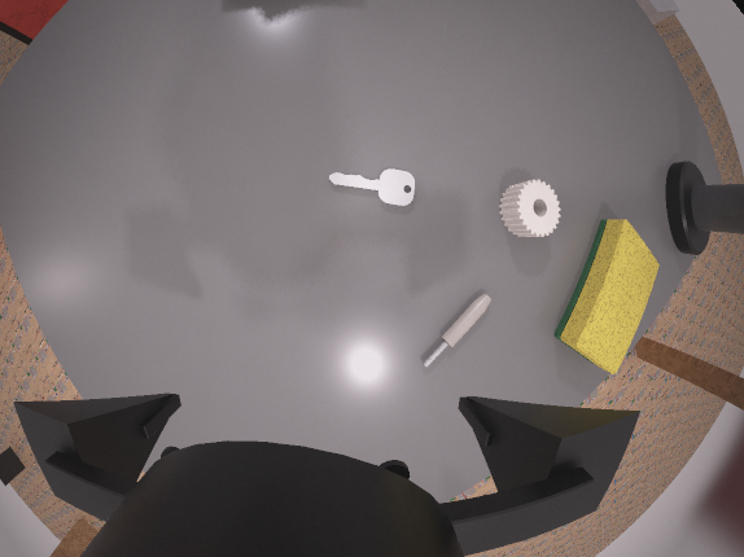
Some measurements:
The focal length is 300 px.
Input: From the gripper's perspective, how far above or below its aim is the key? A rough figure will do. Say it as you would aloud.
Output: nine centimetres up
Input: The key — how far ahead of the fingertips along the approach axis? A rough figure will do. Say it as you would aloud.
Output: six centimetres
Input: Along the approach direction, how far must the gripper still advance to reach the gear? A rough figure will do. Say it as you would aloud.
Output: four centimetres
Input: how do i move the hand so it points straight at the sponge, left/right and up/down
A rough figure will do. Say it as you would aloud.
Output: seventeen centimetres to the right, three centimetres up
